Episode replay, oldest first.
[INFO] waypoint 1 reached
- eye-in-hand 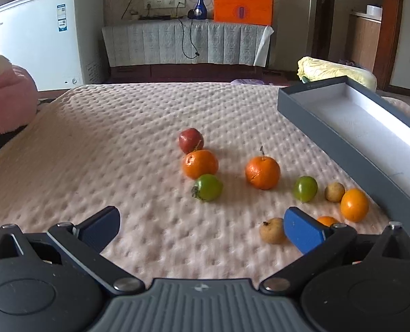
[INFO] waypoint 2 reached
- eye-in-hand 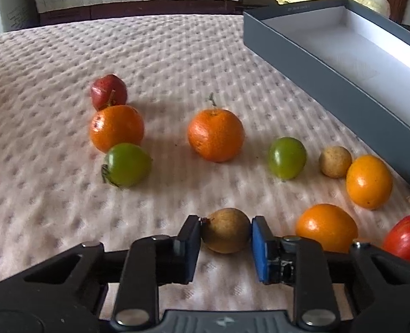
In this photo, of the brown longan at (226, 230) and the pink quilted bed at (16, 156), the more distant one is the pink quilted bed.
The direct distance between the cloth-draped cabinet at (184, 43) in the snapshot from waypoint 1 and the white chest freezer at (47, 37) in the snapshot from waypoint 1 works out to one thousand ten millimetres.
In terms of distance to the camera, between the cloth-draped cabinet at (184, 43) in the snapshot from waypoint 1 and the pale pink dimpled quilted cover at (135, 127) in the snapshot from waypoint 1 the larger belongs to the cloth-draped cabinet.
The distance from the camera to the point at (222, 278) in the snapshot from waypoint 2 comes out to one hundred fifty-eight millimetres.
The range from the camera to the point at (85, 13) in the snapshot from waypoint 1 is one thousand four hundred twelve millimetres.
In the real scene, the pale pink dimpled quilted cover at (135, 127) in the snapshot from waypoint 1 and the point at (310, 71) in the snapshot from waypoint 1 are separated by four hundred ten millimetres, point to point.
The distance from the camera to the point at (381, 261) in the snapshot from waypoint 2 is eighty-three millimetres.
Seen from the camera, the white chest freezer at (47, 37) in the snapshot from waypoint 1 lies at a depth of one thousand three hundred fifty millimetres.
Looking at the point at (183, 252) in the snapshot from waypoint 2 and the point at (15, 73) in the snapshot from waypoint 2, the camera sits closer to the point at (183, 252) in the snapshot from waypoint 2.
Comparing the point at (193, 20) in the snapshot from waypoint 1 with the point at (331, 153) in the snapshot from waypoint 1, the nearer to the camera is the point at (331, 153) in the snapshot from waypoint 1.
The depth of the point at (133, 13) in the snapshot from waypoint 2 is one thousand five hundred eighty-seven millimetres.
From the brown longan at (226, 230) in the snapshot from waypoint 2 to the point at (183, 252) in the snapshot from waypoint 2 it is thirty-eight millimetres.
